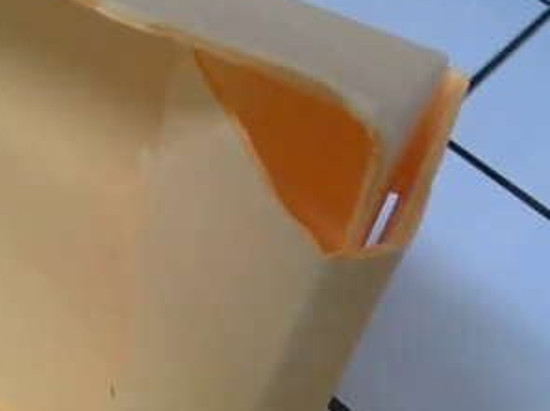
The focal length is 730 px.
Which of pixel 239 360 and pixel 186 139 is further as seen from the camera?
pixel 186 139

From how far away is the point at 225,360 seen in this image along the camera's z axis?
0.07 metres

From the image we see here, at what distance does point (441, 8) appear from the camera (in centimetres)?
28.8

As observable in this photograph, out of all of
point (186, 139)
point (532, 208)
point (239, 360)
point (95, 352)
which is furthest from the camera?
point (532, 208)

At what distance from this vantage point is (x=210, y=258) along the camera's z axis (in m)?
0.08

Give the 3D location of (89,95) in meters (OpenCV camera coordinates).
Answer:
(-0.026, -0.015, 0.100)

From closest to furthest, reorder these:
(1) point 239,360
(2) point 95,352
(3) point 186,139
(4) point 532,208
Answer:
1. (1) point 239,360
2. (3) point 186,139
3. (2) point 95,352
4. (4) point 532,208

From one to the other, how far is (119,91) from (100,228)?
0.02 meters

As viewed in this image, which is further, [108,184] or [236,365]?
[108,184]

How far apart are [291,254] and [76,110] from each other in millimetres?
52

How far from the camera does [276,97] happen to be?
7.5 centimetres

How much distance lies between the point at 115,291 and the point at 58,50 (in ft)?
0.13

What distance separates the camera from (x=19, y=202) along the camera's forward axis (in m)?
0.11

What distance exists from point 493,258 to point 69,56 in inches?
6.13

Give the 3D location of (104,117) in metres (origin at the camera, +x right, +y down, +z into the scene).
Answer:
(-0.024, -0.012, 0.101)

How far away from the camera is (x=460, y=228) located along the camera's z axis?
0.732 ft

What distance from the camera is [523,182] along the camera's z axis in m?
0.24

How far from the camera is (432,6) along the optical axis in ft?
0.94

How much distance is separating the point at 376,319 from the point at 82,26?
126mm

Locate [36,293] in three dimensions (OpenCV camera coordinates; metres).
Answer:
(-0.041, 0.015, 0.123)

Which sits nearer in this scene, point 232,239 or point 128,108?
point 232,239

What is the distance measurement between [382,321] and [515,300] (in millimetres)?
42

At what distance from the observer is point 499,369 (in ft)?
0.64
